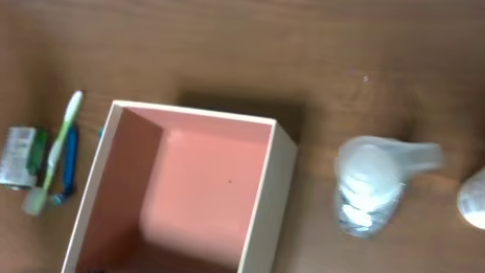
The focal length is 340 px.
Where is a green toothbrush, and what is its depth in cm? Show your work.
Pixel: (36, 199)
Edge pixels: (29, 213), (82, 97)
Span in the image = sqrt((82 - 29)^2 + (213 - 97)^2) = 128 px
Real span ≈ 18.5 cm
Depth = focal length * real span / span in the image = 340 * 18.5 / 128 = 49.1 cm
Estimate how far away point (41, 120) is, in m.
0.526
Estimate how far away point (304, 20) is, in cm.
41.4
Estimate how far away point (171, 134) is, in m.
0.441
